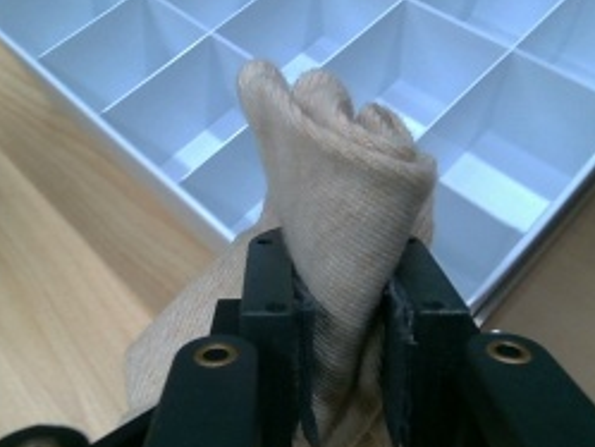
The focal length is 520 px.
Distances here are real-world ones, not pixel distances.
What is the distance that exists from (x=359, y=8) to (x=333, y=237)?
0.248 metres

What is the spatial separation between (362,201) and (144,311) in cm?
20.3

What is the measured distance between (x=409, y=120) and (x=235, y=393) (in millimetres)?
257

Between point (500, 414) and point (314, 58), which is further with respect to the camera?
point (314, 58)

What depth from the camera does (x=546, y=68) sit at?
0.763 ft

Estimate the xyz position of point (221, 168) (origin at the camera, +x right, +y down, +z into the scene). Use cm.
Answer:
(-3.5, -2.5, 23.8)

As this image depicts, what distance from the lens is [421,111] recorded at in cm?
29.6

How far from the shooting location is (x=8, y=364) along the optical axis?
25.0 centimetres

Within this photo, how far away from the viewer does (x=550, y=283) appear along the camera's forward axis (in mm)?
239

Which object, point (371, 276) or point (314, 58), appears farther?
point (314, 58)

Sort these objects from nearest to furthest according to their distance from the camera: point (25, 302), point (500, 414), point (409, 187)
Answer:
point (500, 414) → point (409, 187) → point (25, 302)

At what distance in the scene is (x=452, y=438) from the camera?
0.249ft

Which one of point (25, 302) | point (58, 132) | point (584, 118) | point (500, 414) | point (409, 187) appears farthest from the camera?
point (58, 132)

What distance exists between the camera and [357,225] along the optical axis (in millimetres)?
81

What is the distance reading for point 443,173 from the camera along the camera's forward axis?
0.272 meters

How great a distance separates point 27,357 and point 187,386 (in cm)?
22.9

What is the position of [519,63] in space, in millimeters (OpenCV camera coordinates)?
(102, -73, 241)

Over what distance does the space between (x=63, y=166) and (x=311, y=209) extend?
27.0 cm

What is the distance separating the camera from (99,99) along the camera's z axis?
314 mm

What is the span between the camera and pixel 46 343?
254 mm

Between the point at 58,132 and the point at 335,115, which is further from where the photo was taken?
the point at 58,132

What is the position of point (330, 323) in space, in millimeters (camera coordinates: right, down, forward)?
(5, 17, 85)

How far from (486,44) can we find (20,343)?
0.270 metres
